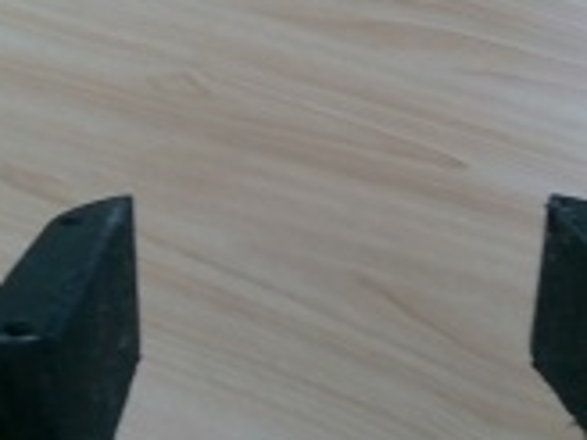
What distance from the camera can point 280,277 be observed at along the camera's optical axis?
0.23m

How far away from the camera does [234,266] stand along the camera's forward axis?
9.11 inches

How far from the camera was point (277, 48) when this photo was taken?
0.950ft

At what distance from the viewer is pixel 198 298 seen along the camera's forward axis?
0.22 metres

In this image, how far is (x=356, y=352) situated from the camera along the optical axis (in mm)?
221

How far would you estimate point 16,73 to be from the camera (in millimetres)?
264

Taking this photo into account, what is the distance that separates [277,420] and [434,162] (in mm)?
108

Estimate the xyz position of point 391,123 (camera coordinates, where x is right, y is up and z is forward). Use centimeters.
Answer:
(3.5, 3.4, 27.5)

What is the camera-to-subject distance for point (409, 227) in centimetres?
24.9

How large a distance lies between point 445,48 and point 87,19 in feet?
0.45

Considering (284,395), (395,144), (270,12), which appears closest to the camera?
(284,395)

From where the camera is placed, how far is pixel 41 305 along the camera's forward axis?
0.07m

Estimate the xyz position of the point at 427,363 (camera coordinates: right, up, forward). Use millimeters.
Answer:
(38, -40, 222)

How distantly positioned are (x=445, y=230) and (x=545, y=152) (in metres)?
0.06

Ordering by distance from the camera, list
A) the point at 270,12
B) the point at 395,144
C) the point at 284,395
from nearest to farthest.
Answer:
the point at 284,395, the point at 395,144, the point at 270,12

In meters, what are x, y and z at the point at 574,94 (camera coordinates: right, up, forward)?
(0.107, 0.048, 0.297)

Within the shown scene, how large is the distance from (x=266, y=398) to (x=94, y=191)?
0.09 m

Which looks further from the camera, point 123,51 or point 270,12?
point 270,12

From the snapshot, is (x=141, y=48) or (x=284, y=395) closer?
(x=284, y=395)

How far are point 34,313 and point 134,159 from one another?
18.2 centimetres

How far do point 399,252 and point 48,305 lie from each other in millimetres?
178

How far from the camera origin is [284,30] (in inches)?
11.67

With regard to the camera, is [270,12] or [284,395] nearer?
[284,395]
